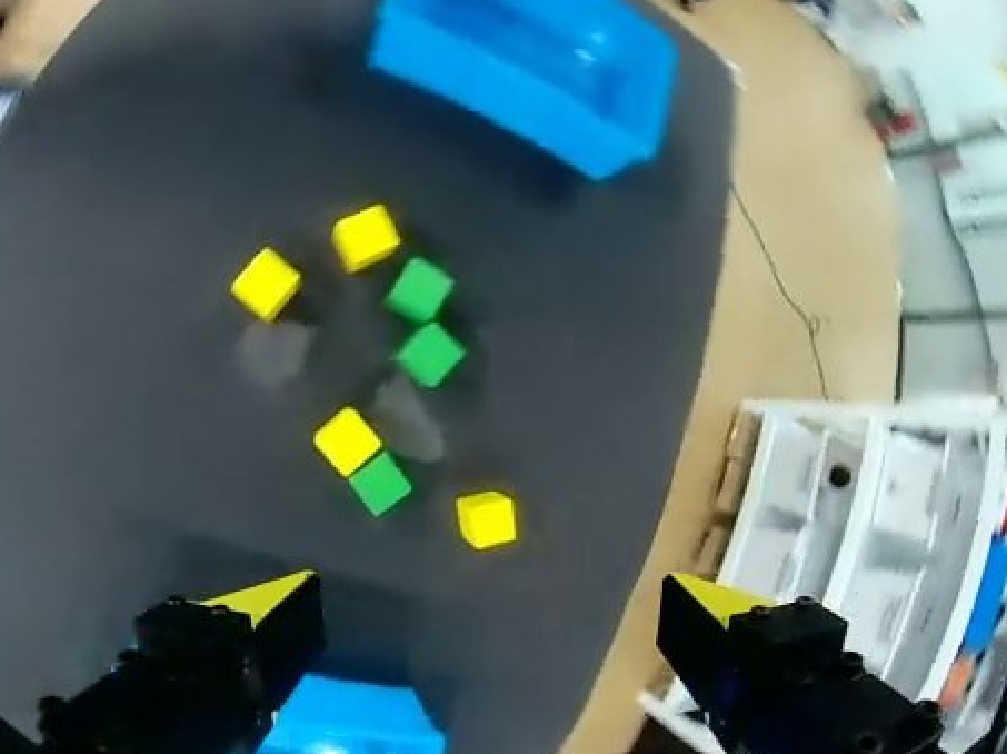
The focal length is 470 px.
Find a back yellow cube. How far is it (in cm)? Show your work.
Pixel: (487, 517)
Edge pixels: (486, 492), (486, 550)
Size in pixels = 550 − 492 = 58 px
Actual size ≈ 4.0 cm
Depth = focal length × actual size / size in pixels = 470 × 4.0 / 58 = 32.4 cm
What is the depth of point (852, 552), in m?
0.988
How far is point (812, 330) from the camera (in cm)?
167.5
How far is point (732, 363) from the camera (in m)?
1.469
